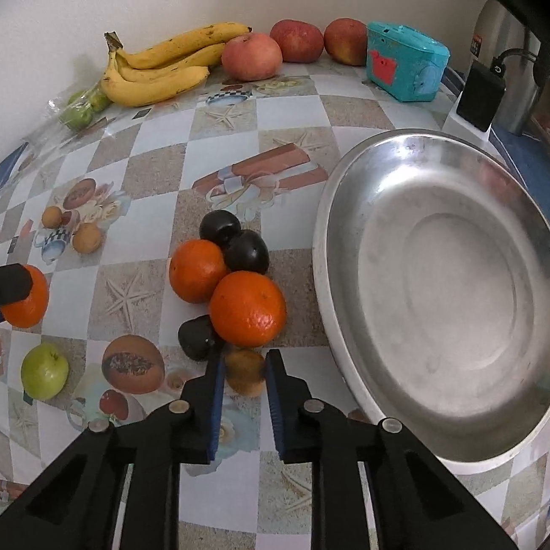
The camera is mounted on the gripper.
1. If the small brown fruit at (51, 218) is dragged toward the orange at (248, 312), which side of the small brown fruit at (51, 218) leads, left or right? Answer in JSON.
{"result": "right"}
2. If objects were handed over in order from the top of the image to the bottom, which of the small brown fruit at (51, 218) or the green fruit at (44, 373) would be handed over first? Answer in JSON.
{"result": "the small brown fruit"}
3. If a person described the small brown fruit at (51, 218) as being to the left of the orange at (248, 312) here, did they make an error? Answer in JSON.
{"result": "no"}
